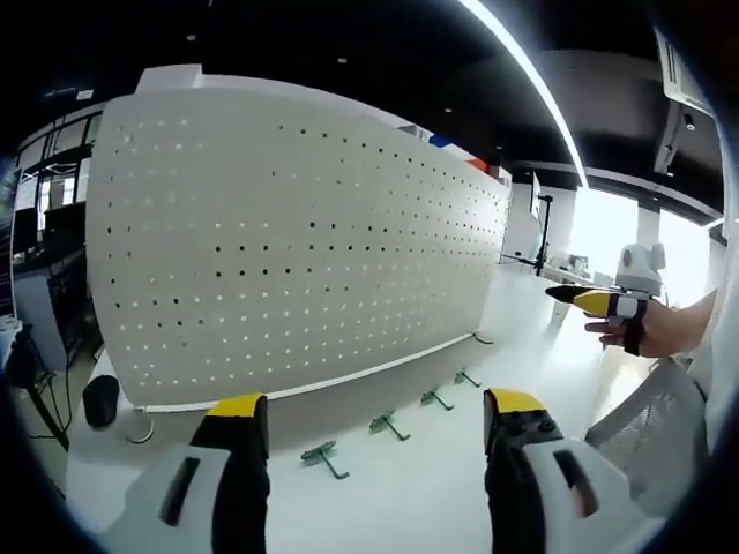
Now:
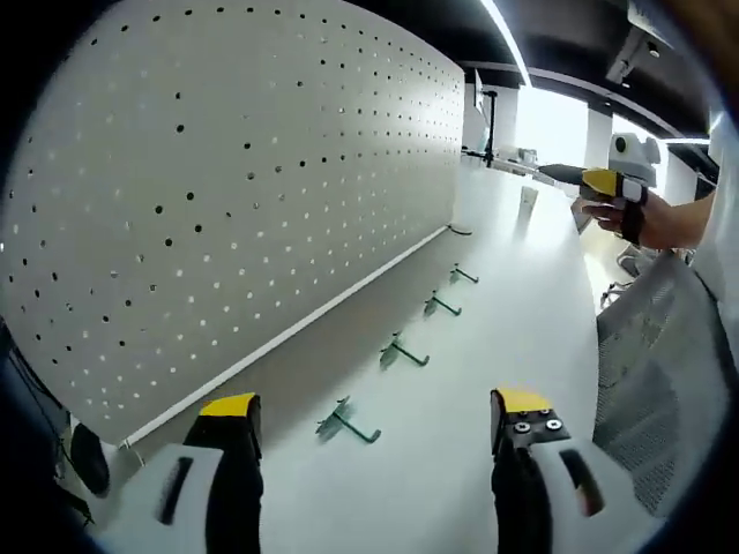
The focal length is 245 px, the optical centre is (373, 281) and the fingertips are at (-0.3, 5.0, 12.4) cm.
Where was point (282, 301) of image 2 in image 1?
[291, 351]
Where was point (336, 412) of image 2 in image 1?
[321, 450]
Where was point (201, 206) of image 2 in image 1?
[248, 256]
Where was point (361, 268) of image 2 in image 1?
[371, 348]
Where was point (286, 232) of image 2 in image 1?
[308, 297]
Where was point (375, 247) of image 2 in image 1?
[386, 331]
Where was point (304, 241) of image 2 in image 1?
[321, 309]
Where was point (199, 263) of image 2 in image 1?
[235, 297]
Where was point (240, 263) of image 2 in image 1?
[266, 309]
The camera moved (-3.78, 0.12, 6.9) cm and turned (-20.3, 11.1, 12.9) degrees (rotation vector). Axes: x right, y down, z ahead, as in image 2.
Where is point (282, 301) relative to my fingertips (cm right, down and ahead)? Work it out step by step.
Same point in image 1: (291, 351)
Lens distortion: too large to triangulate
Estimated depth ≈ 24.1 cm
Right of the camera ≈ -9.4 cm
Down from the camera ≈ 2.1 cm
Offset = (right, down, depth) - fingertips = (-9.4, 2.1, 24.1) - (-0.3, 5.0, 12.4) = (-9.1, -2.9, 11.7) cm
Would the fingertips close on that exact spot? no
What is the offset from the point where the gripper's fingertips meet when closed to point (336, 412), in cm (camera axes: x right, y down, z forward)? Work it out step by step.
Same point in image 1: (321, 450)
Lens distortion: too large to triangulate
Estimated depth ≈ 18.4 cm
Right of the camera ≈ -3.1 cm
Down from the camera ≈ 11.1 cm
Offset = (right, down, depth) - fingertips = (-3.1, 11.1, 18.4) - (-0.3, 5.0, 12.4) = (-2.8, 6.1, 6.0) cm
Would the fingertips close on that exact spot? no
